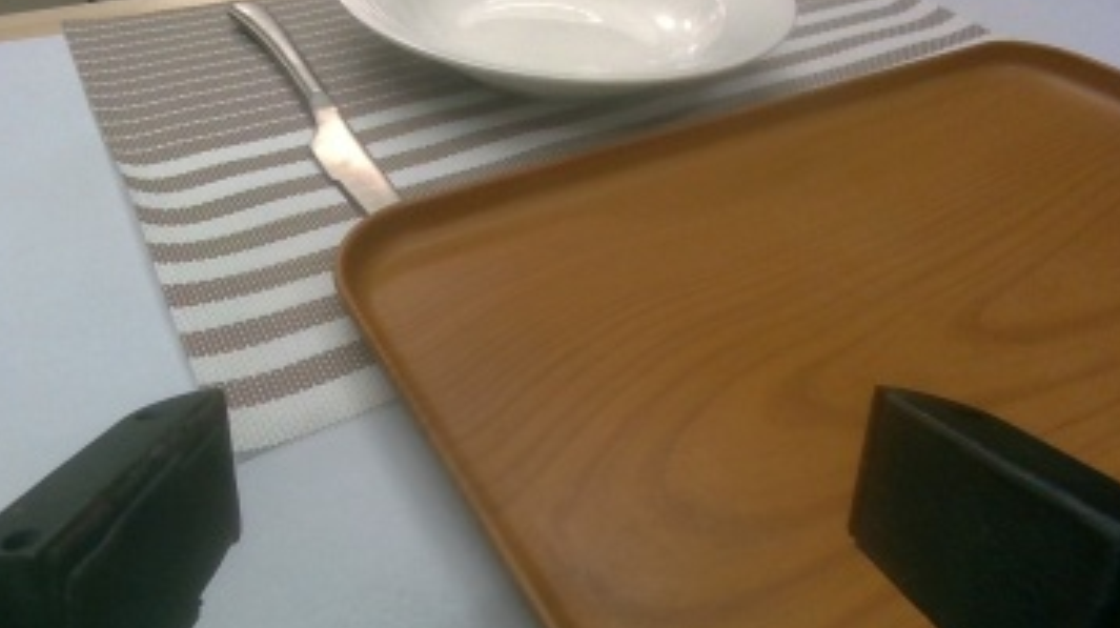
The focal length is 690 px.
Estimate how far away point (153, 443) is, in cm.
7.5
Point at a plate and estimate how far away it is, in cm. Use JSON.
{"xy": [566, 33], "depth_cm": 34.6}
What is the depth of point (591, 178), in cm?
25.6
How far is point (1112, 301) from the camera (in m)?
0.228
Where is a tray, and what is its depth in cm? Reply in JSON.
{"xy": [784, 358], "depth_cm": 20.3}
